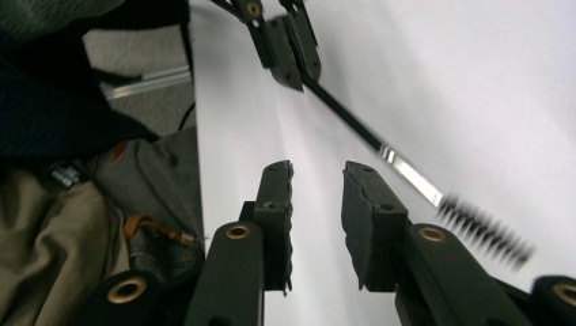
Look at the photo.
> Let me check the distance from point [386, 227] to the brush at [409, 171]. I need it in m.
0.134
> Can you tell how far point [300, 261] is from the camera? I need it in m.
0.177
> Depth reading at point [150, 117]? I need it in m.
1.168
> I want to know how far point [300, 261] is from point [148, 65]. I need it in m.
1.366
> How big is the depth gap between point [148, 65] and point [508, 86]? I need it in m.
1.080
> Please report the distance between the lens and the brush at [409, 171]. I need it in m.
0.193
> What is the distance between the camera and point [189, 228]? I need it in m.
0.323
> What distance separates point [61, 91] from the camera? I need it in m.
0.349
